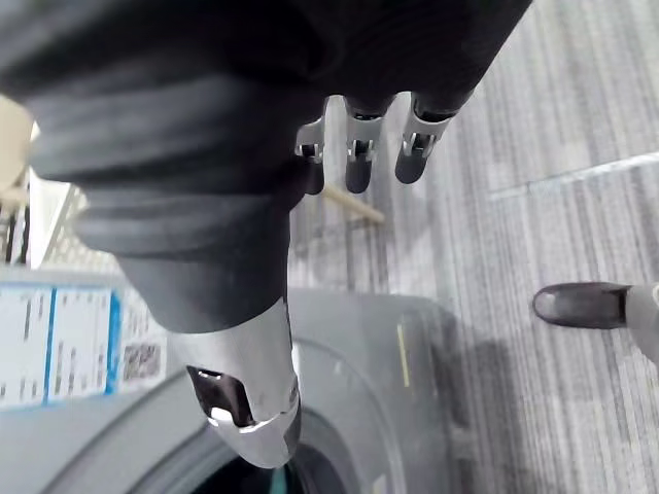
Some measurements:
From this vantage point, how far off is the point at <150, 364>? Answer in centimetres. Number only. 21.3
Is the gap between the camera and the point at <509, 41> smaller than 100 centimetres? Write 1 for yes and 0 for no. 1
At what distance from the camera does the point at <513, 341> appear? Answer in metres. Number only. 0.548
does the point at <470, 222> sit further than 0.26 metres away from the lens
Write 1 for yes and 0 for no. 1
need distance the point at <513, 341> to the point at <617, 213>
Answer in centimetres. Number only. 26.0
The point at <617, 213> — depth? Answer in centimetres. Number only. 48.9
